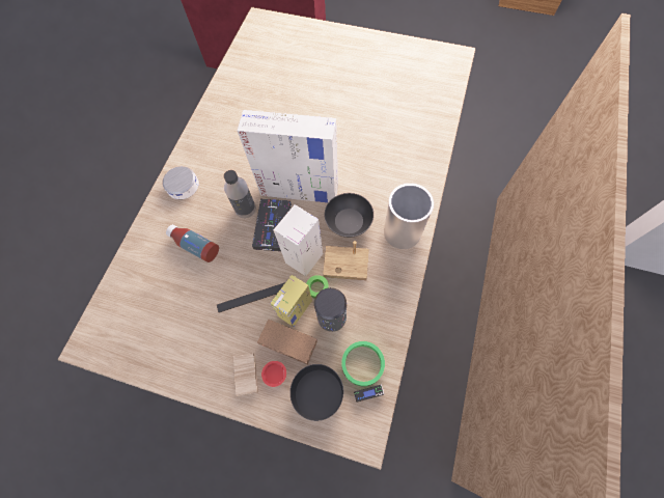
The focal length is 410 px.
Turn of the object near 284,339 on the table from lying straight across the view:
22°
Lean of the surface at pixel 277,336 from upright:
90°
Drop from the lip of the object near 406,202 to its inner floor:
143 millimeters
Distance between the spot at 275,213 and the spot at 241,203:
89 millimeters
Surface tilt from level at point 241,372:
0°
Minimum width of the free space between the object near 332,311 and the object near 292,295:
27 millimeters
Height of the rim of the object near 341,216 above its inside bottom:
36 millimeters
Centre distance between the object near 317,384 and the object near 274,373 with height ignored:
103 millimeters
